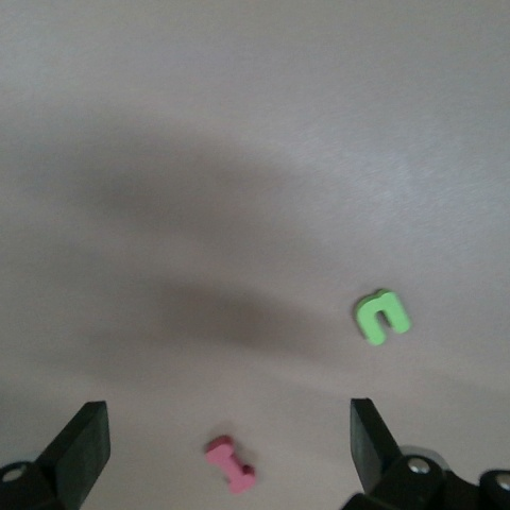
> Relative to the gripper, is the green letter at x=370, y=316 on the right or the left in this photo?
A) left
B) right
B
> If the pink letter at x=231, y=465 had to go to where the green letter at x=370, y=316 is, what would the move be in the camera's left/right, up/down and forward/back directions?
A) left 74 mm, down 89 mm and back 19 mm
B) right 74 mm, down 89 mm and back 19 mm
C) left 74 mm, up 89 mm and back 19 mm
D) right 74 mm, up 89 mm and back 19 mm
D
